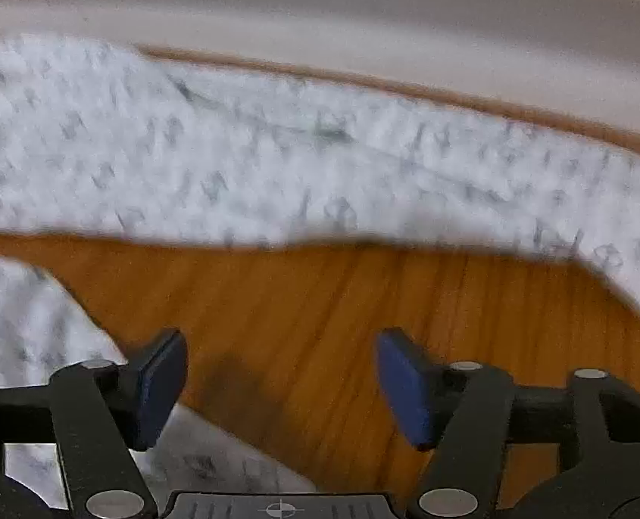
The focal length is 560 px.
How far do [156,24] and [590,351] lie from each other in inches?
13.03

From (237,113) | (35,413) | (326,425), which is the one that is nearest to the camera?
(35,413)

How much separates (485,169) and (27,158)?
0.218 m

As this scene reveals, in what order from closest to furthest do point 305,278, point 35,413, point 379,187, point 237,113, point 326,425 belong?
1. point 35,413
2. point 326,425
3. point 305,278
4. point 379,187
5. point 237,113

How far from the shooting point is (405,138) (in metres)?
0.264

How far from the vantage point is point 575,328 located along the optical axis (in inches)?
7.22

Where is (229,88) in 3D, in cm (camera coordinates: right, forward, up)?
(-4.9, 29.7, 9.3)

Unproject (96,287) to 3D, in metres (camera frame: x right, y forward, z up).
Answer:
(-0.080, 0.193, -0.011)

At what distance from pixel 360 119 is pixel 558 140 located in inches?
4.07

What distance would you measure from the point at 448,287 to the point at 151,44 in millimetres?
281

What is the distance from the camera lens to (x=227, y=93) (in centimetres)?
29.4

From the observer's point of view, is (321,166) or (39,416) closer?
(39,416)

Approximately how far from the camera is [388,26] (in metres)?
0.303

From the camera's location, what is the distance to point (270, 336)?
182 millimetres

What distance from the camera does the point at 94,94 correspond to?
0.296 meters

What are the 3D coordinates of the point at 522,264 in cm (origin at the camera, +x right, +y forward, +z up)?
(7.7, 20.7, -0.3)

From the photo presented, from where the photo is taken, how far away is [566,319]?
0.612 feet

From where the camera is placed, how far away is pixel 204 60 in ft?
1.155

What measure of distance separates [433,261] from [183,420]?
107 mm

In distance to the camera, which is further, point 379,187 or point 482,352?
point 379,187

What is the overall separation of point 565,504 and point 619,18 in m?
0.279

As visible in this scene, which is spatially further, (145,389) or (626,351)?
(626,351)

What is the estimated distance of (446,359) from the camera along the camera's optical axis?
0.575 ft
